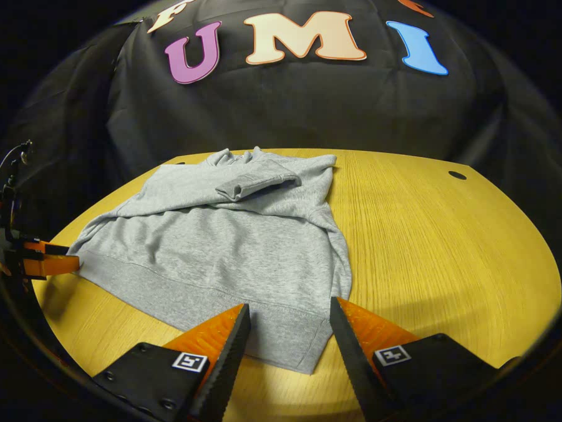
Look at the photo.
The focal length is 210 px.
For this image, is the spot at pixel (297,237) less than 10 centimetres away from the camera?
no
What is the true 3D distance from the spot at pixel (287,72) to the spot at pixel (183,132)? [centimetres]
roughly 48.9 centimetres
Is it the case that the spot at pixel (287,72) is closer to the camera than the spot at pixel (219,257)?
no
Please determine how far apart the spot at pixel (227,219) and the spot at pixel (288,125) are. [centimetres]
Around 49.5 centimetres.
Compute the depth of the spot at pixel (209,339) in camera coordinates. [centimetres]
The camera is 8.6 centimetres from the spot at pixel (209,339).
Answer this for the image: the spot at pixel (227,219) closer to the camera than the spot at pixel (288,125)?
yes
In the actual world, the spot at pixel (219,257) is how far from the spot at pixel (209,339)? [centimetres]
~13.4 centimetres
